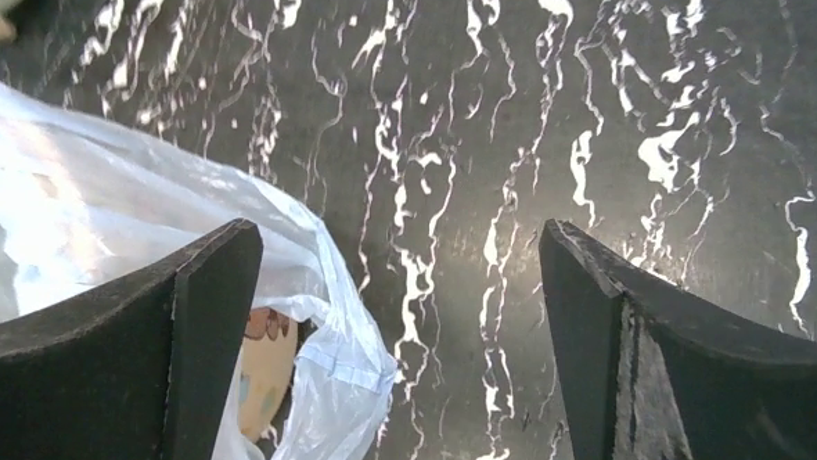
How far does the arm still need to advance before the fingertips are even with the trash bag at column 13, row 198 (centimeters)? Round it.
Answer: About 4 cm
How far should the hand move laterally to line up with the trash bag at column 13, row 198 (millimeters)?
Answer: Left 137 mm
